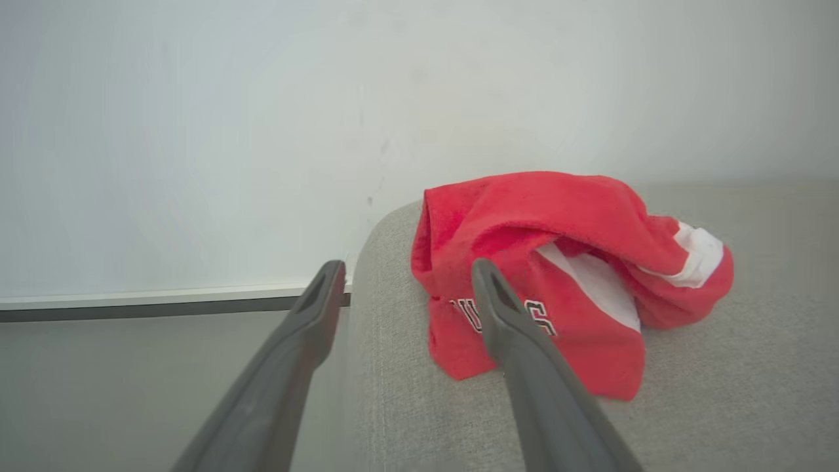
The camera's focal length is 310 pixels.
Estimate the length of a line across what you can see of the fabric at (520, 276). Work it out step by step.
Real span ≈ 18.3 cm
Opposite edges: (411, 263), (716, 300)
Span in the image = √((716 − 411)² + (300 − 263)²) = 307 px
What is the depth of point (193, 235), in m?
0.538
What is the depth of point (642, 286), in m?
0.168
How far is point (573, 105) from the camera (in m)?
0.450
